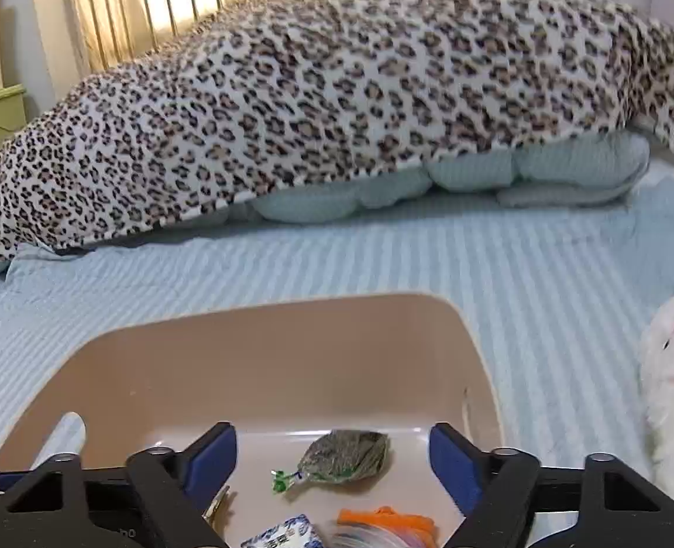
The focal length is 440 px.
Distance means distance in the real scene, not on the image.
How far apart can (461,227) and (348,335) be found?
1.193 feet

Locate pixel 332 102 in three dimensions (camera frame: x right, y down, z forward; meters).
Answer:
(-0.007, -0.245, 0.590)

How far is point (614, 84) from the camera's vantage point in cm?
49.5

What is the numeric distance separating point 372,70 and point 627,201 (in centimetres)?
45.7

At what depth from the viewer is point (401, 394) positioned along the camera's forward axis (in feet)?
1.022

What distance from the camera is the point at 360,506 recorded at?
267 mm

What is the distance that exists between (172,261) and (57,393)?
1.326ft

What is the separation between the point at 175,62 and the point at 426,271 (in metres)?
0.556

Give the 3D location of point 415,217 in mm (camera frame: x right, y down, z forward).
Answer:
(121, -89, 670)

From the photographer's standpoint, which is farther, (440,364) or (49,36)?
(49,36)

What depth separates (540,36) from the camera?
508 millimetres

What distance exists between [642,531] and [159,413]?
1.202 ft

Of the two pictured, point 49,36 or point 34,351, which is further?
point 49,36

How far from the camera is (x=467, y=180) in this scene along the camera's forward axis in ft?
2.220

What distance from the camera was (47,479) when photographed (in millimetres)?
70

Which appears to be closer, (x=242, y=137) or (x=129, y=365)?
(x=129, y=365)

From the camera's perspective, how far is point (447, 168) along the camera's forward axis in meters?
0.658

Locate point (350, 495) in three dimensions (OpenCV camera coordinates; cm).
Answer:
(0.9, 15.3, 27.5)

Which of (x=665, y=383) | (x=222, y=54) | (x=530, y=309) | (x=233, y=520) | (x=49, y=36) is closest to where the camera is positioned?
(x=665, y=383)

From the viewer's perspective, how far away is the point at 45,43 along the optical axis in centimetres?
115.3

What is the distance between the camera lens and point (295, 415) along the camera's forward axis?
0.331 metres

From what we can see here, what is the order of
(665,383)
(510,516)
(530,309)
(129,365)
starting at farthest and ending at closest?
1. (530,309)
2. (129,365)
3. (665,383)
4. (510,516)

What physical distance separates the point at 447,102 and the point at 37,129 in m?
0.799
